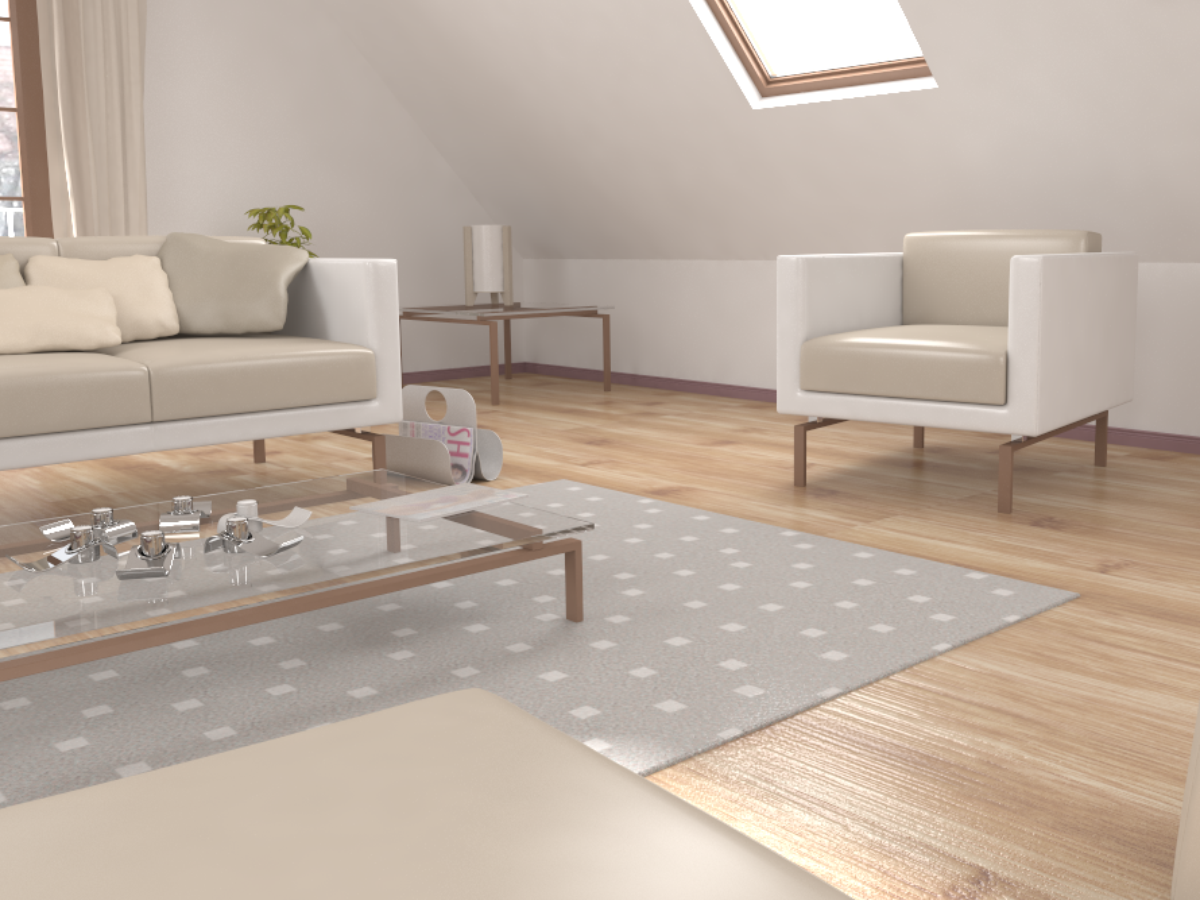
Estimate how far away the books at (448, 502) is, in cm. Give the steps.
Edges: (351, 508), (523, 495)
True span: about 32.4 cm
Apparent span = sqrt((523 - 351)^2 + (508 - 495)^2) = 172 px
Focal length: about 1200 px
Distance from the camera = focal length * true span / apparent span = 1200 * 32.4 / 172 = 226.0 cm
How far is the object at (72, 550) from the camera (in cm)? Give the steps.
Edges: (11, 560), (112, 542)
True span: about 15.8 cm
Apparent span = sqrt((112 - 11)^2 + (560 - 542)^2) = 103 px
Distance from the camera = focal length * true span / apparent span = 1200 * 15.8 / 103 = 184.1 cm
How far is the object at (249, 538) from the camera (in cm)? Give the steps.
Edges: (207, 538), (300, 543)
True span: about 14.7 cm
Apparent span = sqrt((300 - 207)^2 + (543 - 538)^2) = 93 px
Distance from the camera = focal length * true span / apparent span = 1200 * 14.7 / 93 = 189.7 cm
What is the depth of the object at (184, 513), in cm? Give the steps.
Edges: (159, 517), (209, 517)
True span: about 8.8 cm
Apparent span = 209 - 159 = 50 px
Distance from the camera = focal length * true span / apparent span = 1200 * 8.8 / 50 = 211.2 cm
